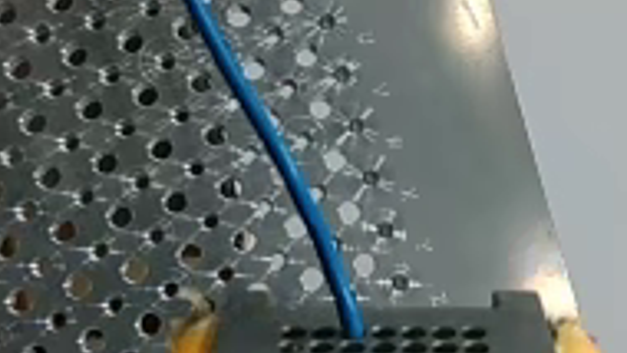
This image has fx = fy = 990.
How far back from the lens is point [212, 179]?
35.7 cm.
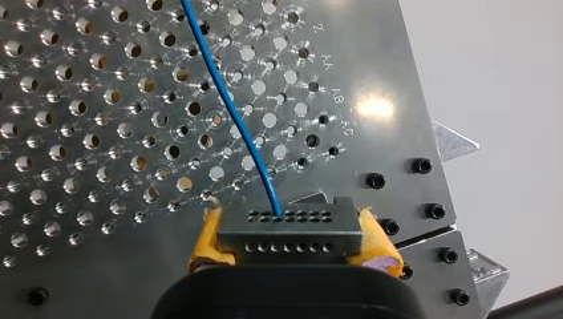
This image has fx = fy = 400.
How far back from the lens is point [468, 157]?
27.3 cm.
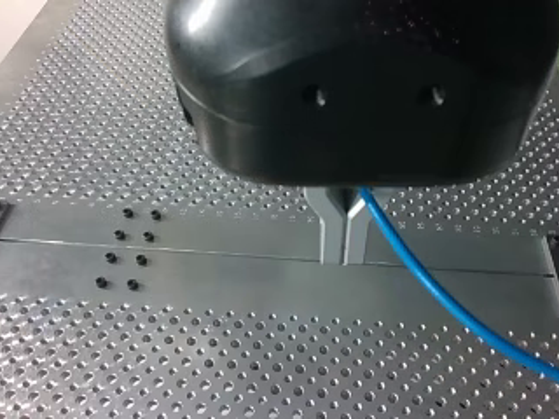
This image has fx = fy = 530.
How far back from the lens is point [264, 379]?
45.7 cm.
